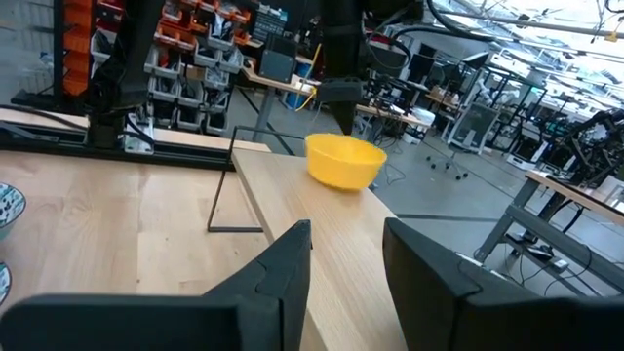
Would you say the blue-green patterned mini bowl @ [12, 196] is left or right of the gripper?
Left, I think.
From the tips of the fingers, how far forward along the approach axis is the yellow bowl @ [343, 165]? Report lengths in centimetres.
Around 28.4 centimetres to go.
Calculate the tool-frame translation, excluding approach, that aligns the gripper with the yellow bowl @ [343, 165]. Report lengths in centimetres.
To line the gripper up with the yellow bowl @ [343, 165] in its own frame, it should move 2.7 centimetres to the right and 7.0 centimetres down.
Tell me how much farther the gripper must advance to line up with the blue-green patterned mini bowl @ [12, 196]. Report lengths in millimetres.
Roughly 230 millimetres.
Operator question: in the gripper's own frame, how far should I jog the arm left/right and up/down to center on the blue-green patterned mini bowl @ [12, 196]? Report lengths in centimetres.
The gripper should go 36.3 centimetres to the left and 9.1 centimetres down.
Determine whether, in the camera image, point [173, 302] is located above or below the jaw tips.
Point [173, 302] appears below the jaw tips in the camera image.
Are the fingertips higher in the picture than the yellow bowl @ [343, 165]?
No.
